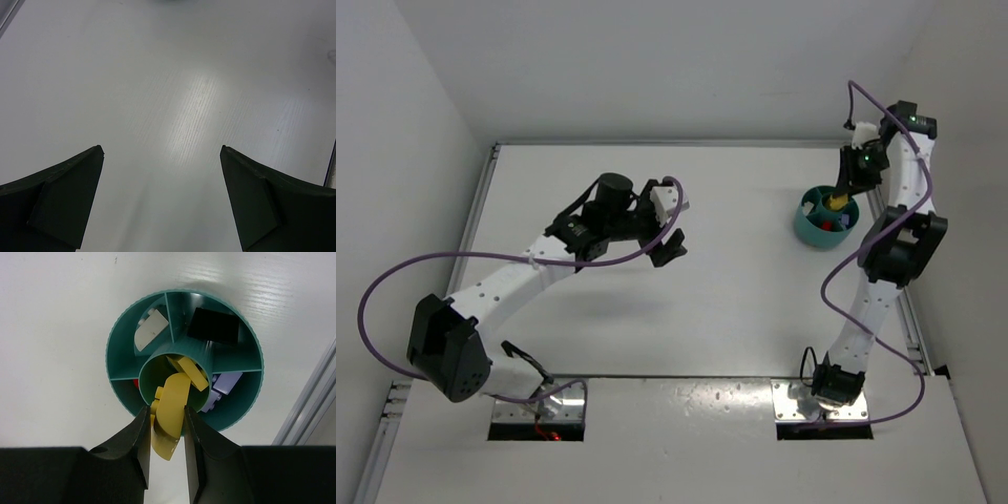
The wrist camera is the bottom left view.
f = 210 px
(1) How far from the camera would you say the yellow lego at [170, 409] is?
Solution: About 0.153 m
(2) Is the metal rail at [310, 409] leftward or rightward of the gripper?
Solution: Right
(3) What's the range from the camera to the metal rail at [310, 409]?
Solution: About 0.304 m
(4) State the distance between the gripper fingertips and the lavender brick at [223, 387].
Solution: About 0.097 m
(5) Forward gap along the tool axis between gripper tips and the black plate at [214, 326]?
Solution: About 0.094 m
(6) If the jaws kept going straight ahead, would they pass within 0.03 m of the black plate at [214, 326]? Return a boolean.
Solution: False
